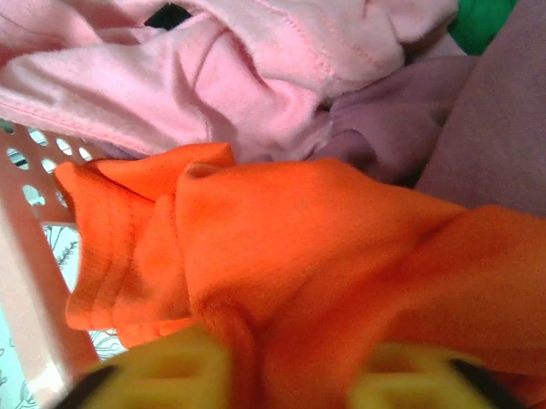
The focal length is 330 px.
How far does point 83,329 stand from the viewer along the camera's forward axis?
0.102 metres

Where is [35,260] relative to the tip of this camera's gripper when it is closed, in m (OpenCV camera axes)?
(-0.076, -0.017, 0.008)

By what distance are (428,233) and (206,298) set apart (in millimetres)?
54

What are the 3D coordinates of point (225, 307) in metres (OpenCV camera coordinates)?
(-0.011, 0.023, 0.075)

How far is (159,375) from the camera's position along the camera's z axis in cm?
6.6

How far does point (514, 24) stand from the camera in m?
0.093

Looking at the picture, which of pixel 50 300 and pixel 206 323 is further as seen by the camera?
pixel 50 300

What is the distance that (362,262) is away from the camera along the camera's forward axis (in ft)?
0.241

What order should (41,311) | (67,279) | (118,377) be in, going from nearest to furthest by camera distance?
(118,377) → (41,311) → (67,279)

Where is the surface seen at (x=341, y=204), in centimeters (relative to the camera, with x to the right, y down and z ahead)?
(1.5, 0.0, 7.6)

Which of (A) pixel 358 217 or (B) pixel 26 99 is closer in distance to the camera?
(A) pixel 358 217

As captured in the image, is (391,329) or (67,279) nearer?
(391,329)

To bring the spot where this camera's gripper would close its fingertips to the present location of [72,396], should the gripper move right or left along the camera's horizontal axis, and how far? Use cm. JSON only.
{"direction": "left", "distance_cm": 3.6}

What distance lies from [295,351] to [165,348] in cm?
2.8

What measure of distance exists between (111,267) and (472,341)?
10.5 cm

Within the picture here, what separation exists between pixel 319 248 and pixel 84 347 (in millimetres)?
81

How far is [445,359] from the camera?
0.064 metres

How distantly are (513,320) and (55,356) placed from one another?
11.4 cm

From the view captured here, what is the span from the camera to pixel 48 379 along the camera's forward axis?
0.092m

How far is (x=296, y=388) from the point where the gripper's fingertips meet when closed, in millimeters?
30

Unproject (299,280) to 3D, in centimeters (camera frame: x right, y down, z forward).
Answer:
(0.5, 1.7, 7.4)

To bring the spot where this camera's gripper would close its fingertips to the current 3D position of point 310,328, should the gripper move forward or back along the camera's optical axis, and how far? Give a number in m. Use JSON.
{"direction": "back", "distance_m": 0.024}

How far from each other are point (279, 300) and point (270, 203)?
0.073 feet

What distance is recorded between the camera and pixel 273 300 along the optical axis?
0.074m

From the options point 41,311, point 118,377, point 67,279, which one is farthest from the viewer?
point 67,279

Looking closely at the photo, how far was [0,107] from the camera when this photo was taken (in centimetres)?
10.6

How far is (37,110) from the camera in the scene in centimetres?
10.8
